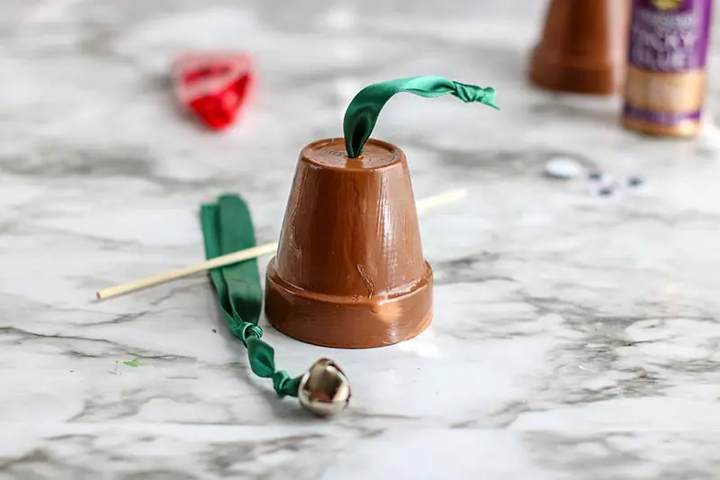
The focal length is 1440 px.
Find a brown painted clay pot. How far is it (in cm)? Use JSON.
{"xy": [350, 252], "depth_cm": 50.6}
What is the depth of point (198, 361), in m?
0.509
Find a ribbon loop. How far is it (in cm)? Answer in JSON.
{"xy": [386, 90], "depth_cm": 49.1}
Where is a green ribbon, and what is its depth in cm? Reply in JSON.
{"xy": [241, 285], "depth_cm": 54.9}
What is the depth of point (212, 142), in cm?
73.3
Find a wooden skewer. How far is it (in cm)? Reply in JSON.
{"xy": [244, 256], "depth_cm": 57.1}
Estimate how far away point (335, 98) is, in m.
0.809
